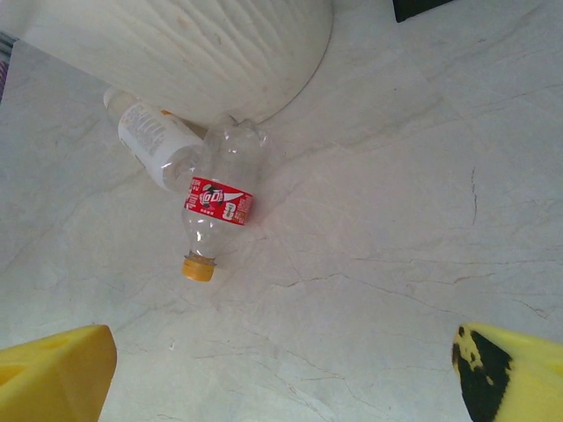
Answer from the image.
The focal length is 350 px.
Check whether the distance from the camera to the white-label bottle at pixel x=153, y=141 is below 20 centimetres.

no

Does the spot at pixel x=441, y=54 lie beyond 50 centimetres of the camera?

no

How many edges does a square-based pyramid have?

Eight edges

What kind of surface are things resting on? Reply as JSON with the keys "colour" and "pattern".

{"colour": "light grey", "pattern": "marble-like veins"}

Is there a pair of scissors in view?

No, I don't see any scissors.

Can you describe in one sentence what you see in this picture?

Two plastic bottles, one with a red label and a yellow-orange cap and one with a white label, lie on a pale marble-patterned surface beside a large cream-coloured ridged object, with my yellow gripper fingers at the lower corners.

